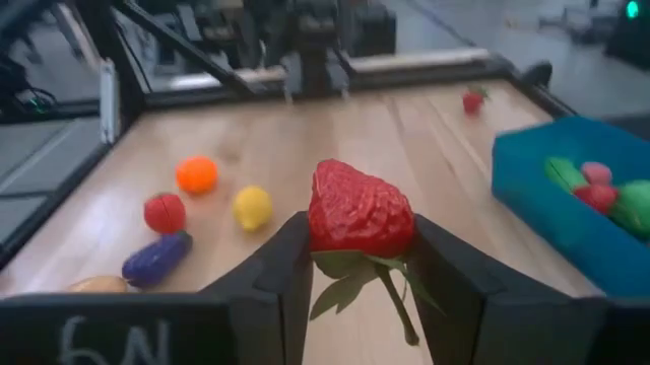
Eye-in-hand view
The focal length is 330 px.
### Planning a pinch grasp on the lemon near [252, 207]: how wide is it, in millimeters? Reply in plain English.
The real-world width of the lemon near [252, 207] is close to 43 mm.

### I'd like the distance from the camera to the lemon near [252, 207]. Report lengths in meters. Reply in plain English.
The camera sees the lemon near [252, 207] at a depth of 0.352 m.

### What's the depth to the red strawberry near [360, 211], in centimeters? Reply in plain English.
From the lens, the red strawberry near [360, 211] is about 8.7 cm away.

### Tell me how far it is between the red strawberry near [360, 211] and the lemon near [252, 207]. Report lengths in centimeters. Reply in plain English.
The Euclidean distance from the red strawberry near [360, 211] to the lemon near [252, 207] measures 27.9 cm.

